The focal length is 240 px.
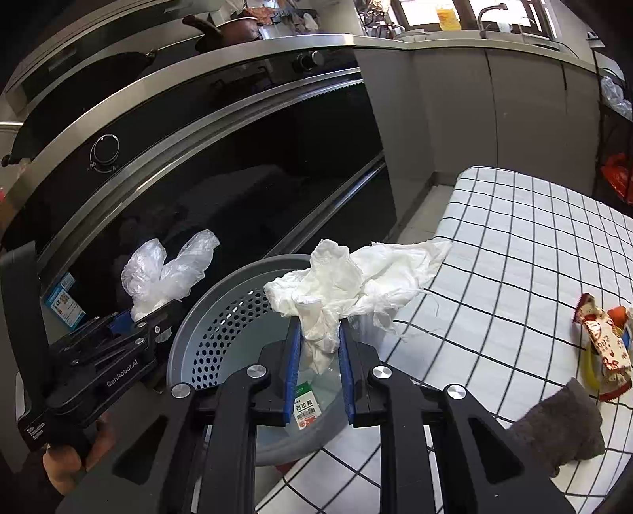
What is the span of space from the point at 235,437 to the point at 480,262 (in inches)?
11.72

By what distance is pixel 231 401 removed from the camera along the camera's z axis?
62mm

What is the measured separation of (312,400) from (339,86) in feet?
2.377

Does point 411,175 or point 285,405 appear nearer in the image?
point 285,405

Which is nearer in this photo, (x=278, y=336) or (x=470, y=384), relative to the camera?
(x=470, y=384)

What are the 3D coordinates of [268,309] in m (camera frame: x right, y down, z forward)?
(-0.082, 0.065, 0.394)

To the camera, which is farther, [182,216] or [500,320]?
[182,216]

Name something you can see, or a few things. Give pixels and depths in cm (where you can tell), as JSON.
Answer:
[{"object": "checked table", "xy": [514, 253], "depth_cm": 23.3}, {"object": "dark grey rag", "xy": [562, 427]}, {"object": "crumpled white tissue", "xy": [352, 285], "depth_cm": 11.9}]

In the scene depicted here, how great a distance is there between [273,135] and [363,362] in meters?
0.462

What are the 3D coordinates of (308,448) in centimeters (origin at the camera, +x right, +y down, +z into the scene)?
(-0.7, 14.7, 16.2)

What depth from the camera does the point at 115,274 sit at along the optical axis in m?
0.284

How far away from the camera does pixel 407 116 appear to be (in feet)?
2.573

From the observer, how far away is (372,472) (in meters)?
0.140

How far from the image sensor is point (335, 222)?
0.635 metres

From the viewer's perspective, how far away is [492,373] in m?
0.160

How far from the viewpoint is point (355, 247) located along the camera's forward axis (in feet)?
2.419

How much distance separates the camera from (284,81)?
0.391m

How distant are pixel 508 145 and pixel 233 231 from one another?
1.160 m
